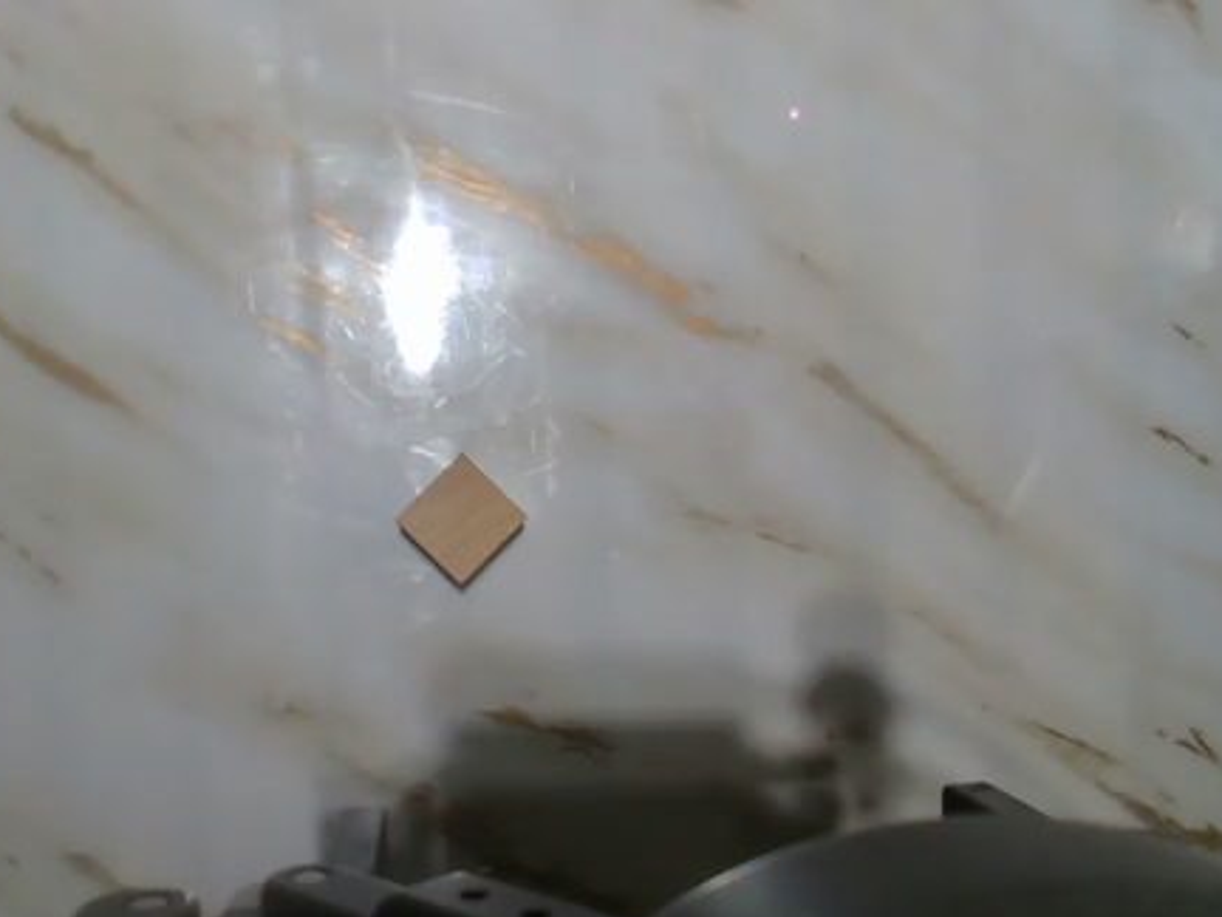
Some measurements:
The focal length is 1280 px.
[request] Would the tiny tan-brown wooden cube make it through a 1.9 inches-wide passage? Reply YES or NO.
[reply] YES.
